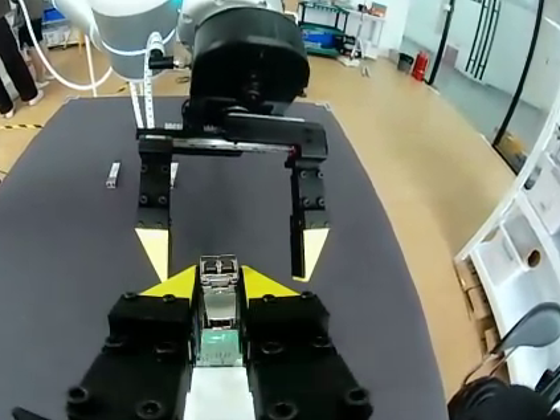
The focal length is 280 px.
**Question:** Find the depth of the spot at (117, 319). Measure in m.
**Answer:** 0.076 metres

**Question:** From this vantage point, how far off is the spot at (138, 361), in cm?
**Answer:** 6.5 centimetres

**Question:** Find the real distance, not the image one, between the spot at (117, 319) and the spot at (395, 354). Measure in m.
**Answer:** 0.316 metres

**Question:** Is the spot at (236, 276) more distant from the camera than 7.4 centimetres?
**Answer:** yes

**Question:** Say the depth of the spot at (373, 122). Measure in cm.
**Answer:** 221.2 centimetres

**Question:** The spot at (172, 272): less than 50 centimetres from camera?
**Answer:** yes

